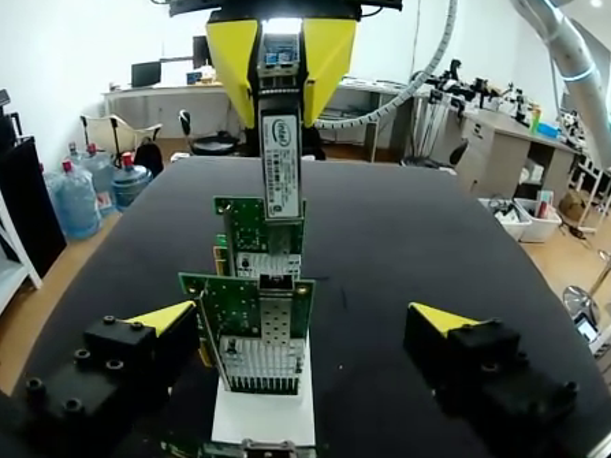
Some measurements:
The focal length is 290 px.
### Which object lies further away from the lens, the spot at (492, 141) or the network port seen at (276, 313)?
the spot at (492, 141)

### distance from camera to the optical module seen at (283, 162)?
0.4 feet

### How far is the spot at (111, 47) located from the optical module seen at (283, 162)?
9.9 feet

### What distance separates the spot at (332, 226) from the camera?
1.4 feet

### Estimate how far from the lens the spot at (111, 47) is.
6.0 feet

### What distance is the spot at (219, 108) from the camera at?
8.8 feet

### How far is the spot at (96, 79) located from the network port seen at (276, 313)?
9.3 feet

